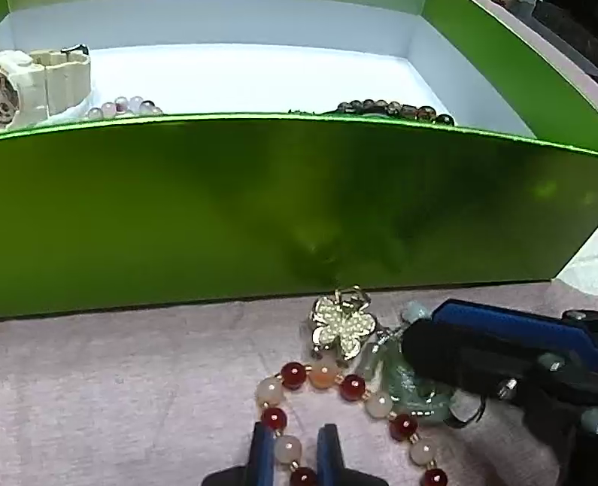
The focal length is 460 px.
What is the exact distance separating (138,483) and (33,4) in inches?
10.64

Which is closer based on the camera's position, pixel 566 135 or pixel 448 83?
pixel 566 135

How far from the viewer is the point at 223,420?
126 millimetres

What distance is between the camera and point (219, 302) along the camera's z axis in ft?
0.501

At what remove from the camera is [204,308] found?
0.150 m

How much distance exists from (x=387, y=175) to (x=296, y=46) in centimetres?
20.8

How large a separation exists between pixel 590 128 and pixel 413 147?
0.354 ft

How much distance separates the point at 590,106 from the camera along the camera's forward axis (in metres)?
0.162

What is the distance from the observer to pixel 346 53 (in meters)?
0.299

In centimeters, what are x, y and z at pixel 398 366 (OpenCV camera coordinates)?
(3.1, 3.8, 14.0)

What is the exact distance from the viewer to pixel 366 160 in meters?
0.116

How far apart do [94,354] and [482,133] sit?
0.131 m

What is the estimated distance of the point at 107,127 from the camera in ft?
0.302

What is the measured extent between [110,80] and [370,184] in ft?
0.607

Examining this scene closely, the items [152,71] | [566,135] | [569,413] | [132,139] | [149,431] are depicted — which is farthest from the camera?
[152,71]

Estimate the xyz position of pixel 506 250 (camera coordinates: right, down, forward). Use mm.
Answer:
(78, 1, 162)

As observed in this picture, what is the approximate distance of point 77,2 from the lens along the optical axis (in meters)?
0.231

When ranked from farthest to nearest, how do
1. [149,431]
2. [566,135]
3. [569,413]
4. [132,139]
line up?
[566,135] > [149,431] > [132,139] > [569,413]

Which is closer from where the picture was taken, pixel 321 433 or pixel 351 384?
pixel 321 433

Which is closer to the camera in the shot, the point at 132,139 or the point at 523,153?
the point at 132,139

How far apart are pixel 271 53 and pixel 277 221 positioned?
0.631ft

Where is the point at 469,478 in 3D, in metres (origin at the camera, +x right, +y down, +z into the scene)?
(0.055, 0.073, 0.125)

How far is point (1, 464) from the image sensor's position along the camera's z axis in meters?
0.102
